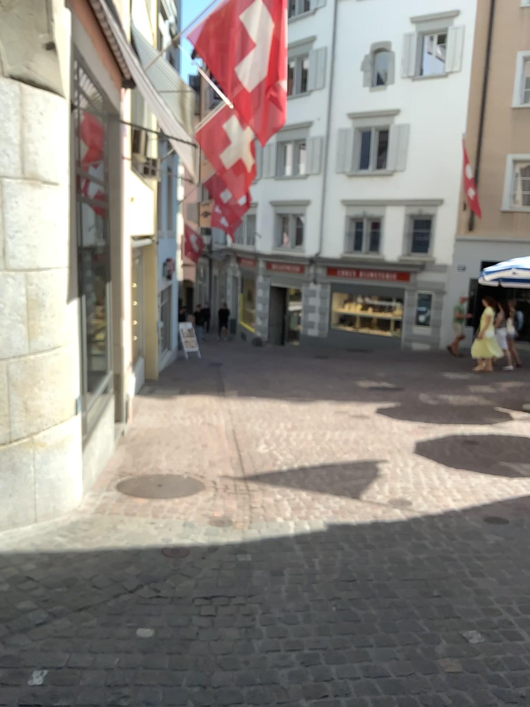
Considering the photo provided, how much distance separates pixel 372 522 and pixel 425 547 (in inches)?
19.6

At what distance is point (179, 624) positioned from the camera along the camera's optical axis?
8.95 ft

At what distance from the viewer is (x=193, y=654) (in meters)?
2.50

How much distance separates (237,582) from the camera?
124 inches

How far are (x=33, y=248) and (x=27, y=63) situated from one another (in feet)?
3.32

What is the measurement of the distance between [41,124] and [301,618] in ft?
9.94

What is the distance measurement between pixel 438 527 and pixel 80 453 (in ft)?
8.35

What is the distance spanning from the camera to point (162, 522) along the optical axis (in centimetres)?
398

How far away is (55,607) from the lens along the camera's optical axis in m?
2.81

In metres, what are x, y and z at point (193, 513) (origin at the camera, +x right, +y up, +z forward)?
(-0.51, -1.13, 4.15)

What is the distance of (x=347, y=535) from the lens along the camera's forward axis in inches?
152

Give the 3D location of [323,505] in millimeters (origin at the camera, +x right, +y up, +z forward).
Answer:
(422, -1143, 4418)

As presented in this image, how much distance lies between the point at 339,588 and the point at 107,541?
4.68ft

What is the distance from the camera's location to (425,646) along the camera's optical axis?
2582mm

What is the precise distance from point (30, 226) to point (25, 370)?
847 millimetres

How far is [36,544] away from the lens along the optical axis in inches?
135

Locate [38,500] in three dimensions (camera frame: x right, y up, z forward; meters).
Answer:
(-1.43, -0.93, 3.74)

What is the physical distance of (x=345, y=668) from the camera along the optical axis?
242 centimetres
